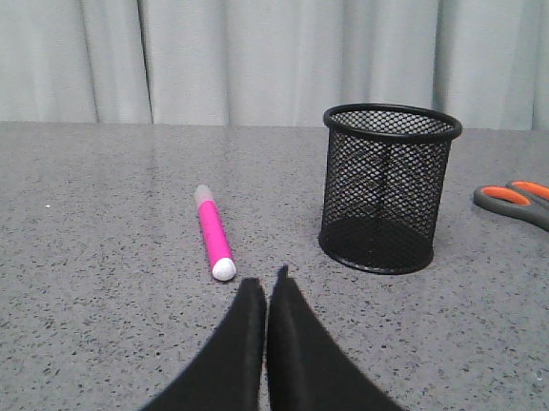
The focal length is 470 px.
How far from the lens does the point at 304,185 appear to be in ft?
1.49

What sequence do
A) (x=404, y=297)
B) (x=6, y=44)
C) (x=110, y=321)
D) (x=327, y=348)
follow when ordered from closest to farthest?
(x=327, y=348) < (x=110, y=321) < (x=404, y=297) < (x=6, y=44)

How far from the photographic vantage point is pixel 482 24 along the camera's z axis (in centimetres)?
62.9

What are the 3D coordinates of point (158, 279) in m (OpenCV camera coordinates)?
(-0.073, 0.046, 0.300)

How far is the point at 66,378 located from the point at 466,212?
1.090 ft

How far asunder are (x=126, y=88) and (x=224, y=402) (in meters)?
0.61

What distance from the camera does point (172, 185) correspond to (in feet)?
1.46

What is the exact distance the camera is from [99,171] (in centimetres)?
46.7

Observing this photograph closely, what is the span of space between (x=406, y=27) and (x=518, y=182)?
0.897 ft

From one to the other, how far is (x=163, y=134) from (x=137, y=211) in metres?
0.23

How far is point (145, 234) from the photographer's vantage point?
35.2cm

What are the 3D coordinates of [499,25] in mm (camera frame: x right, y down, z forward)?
(301, -242, 625)

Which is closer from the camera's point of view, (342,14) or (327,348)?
(327,348)

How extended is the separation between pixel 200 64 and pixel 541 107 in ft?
1.71

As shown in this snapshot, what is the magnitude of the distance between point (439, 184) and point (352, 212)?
0.193 ft

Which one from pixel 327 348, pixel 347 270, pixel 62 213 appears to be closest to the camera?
pixel 327 348

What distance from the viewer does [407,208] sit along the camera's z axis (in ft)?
0.98

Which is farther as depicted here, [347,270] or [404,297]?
[347,270]

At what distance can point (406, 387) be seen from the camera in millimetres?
228

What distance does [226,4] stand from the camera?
24.18 inches

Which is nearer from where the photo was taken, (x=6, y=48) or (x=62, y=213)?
(x=62, y=213)

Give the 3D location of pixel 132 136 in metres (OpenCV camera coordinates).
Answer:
(-0.178, -0.086, 0.581)

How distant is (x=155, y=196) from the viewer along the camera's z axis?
417mm
